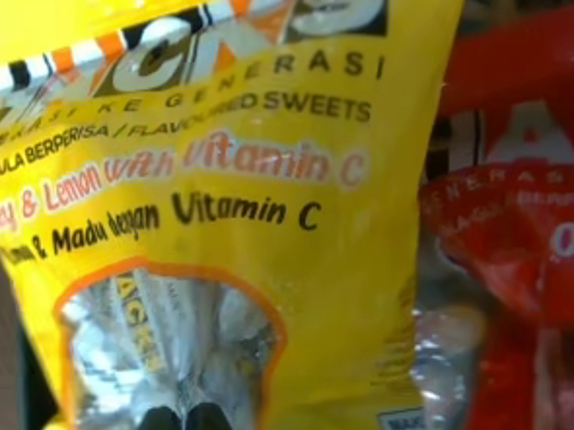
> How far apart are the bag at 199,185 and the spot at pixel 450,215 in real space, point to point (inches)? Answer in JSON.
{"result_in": 2.4}
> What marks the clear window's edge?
An orange border curves around the clear window.
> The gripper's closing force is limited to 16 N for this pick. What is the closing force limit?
16 N
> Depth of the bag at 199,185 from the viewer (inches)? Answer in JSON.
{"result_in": 4.2}
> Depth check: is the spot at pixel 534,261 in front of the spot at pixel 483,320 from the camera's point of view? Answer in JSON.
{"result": true}
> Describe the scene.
A yellow bag of honey and lemon sweets with vitamin C fills most of the view, with wrapped sweets showing through a clear window. A red bag sits beside it on the right. Dark gripper tips are visible at the bottom edge.
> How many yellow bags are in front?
There is one yellow bag in front.
